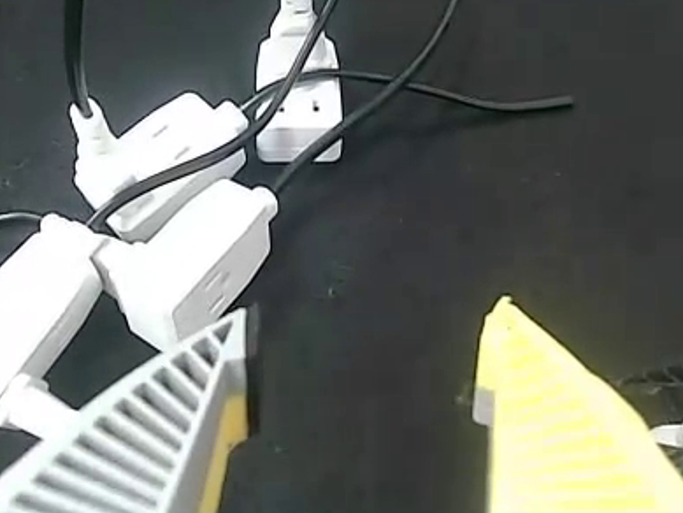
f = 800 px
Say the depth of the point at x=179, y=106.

Depth: 25.0cm.

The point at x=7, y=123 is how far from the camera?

The camera is 27.3cm from the point at x=7, y=123.

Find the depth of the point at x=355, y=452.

Estimated at 22.3cm.

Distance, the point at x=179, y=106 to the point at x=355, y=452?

I get 11.8cm.

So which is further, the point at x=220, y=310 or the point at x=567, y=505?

The point at x=220, y=310 is more distant.

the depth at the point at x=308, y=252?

Somewhere near 25.6cm.

